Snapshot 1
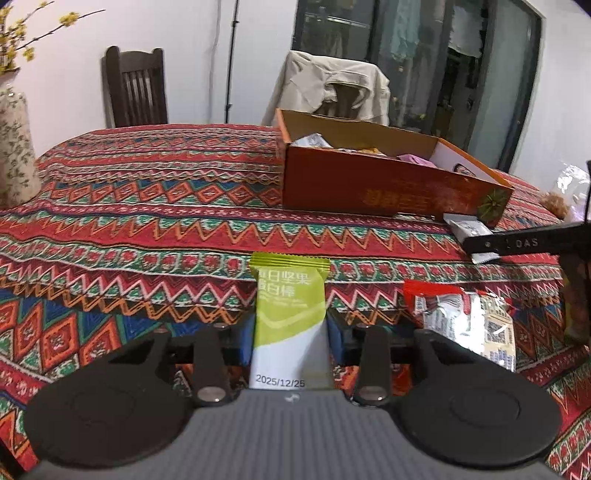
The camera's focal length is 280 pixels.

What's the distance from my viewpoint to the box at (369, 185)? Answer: 10.7 inches
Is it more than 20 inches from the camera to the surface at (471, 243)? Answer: no
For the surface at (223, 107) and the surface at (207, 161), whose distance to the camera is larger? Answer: the surface at (223, 107)
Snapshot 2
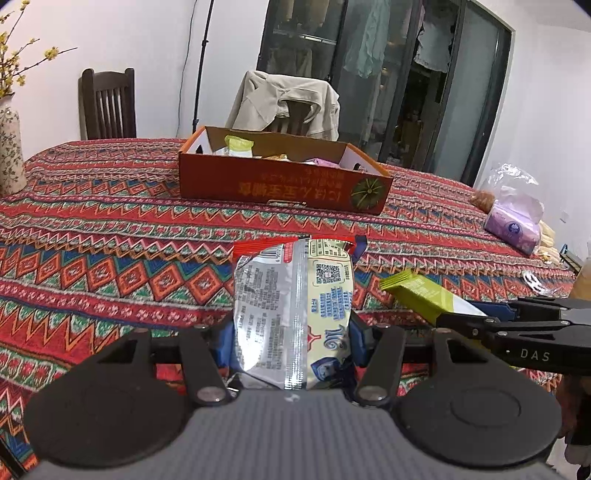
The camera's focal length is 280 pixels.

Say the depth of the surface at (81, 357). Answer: 5.7 inches
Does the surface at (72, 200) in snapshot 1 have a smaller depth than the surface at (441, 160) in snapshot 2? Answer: yes
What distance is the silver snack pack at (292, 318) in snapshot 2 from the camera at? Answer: 5.1 inches
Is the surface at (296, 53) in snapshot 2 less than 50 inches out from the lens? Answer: no
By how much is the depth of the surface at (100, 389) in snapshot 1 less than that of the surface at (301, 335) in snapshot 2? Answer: 2.8 inches
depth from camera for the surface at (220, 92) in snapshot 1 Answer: 58.1 inches
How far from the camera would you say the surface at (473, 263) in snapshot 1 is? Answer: 9.8 inches
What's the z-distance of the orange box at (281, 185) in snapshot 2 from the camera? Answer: 15.2 inches
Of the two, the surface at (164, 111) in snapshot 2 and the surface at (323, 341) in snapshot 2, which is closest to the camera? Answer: the surface at (323, 341) in snapshot 2
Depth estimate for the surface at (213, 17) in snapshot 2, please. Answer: 50.1 inches
